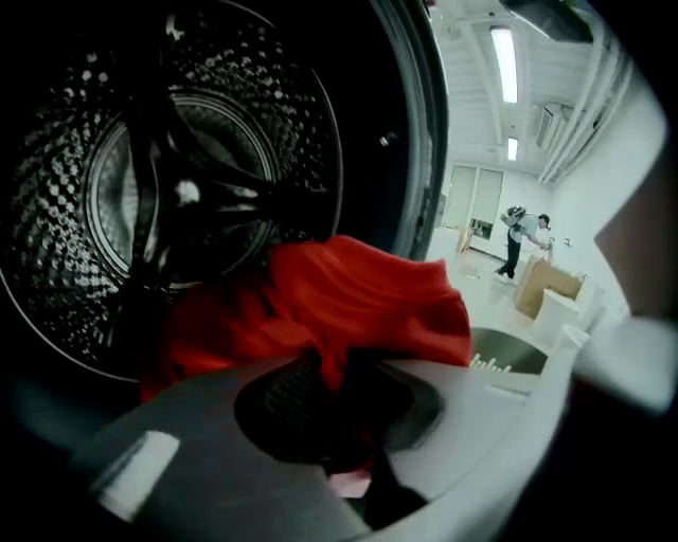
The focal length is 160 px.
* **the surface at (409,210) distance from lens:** 13.6 cm
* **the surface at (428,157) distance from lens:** 13.1 cm
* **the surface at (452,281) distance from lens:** 186.7 cm
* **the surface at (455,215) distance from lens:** 399.9 cm
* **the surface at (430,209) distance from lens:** 17.6 cm
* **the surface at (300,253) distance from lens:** 11.0 cm
